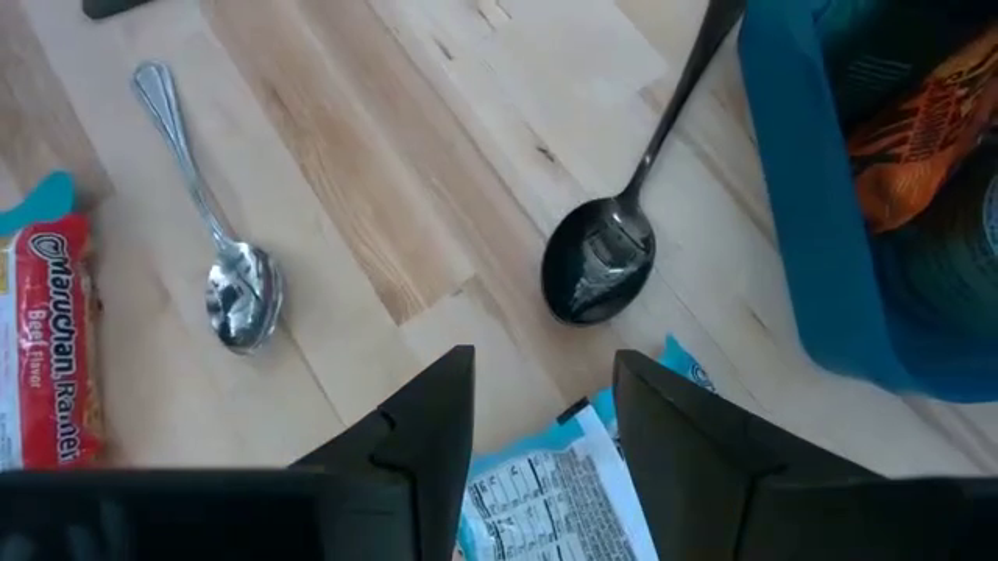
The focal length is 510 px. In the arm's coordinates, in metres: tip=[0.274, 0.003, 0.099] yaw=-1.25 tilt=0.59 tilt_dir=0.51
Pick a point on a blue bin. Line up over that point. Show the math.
Blue bin: at (864, 340)
Where the gripper would land: (557, 384)
Offset right in the picture ≈ 0.099 m
Offset up in the picture ≈ 0.012 m
Picture right, in the arm's axes = (cos(yaw), sin(yaw)) = (cos(-1.25), sin(-1.25)) = (0.315, -0.949)
Picture up, in the arm's axes = (-sin(yaw), cos(yaw)) = (0.949, 0.315)
Move = offset right * picture right + offset up * picture up = 0.099 * (0.315, -0.949) + 0.012 * (0.949, 0.315) = (0.043, -0.090) m
New position = tip + move = (0.274, 0.003) + (0.043, -0.090) = (0.317, -0.087) m
Length of the move = sqrt(0.043^2 + (-0.090)^2) = 0.100 m
Lined up to begin with (within 0.02 m)? 0.100 >= 0.02, so no
